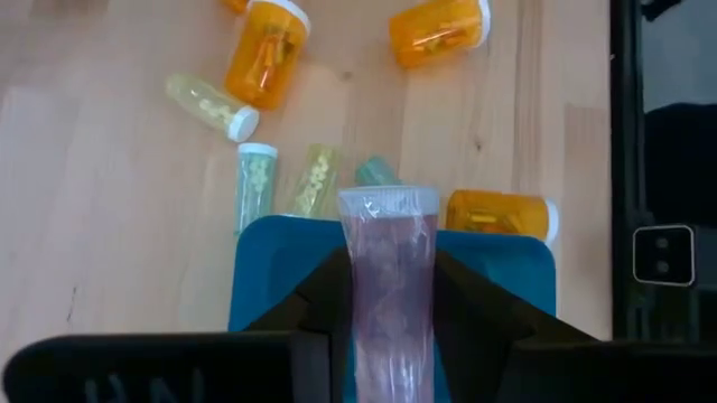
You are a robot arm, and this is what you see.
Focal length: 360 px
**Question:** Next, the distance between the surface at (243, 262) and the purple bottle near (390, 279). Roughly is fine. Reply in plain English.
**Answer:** I get 122mm.

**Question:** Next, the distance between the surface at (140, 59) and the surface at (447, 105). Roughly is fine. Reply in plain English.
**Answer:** I get 237mm.

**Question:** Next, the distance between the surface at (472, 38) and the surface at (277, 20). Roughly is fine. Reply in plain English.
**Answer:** I get 141mm.

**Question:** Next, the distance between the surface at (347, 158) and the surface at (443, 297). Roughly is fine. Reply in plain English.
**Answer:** I get 200mm.

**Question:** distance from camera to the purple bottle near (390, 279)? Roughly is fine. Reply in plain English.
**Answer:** Approximately 92mm.

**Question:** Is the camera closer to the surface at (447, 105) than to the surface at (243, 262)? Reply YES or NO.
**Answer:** NO.

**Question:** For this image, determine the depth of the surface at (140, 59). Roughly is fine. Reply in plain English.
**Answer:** It's roughly 265mm from the lens.

